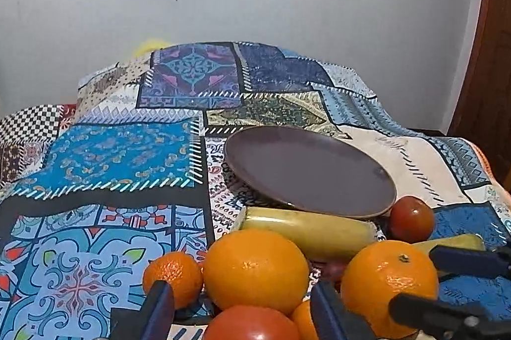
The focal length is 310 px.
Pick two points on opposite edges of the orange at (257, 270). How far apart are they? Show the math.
True size ≈ 6.3 cm
Opposite edges: (203, 266), (308, 275)
Size in the image = √((308 - 203)² + (275 - 266)²) = 105 px
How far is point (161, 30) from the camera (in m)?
1.227
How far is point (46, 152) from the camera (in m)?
0.415
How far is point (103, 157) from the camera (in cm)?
33.9
